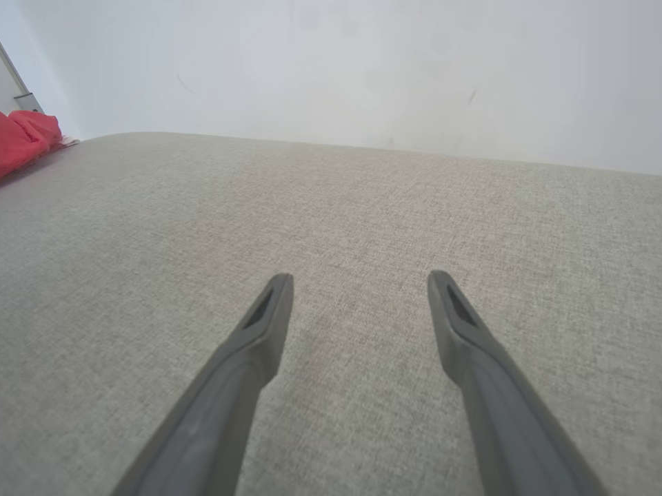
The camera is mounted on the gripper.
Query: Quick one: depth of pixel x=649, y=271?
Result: approx. 4.9 inches
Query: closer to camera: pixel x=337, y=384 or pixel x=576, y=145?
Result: pixel x=337, y=384
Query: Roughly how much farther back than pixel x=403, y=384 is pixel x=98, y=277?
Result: approx. 2.8 inches
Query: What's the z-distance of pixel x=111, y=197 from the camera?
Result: approx. 10.1 inches
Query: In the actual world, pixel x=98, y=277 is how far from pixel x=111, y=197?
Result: approx. 4.1 inches
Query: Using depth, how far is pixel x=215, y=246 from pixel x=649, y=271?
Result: approx. 8.0 inches
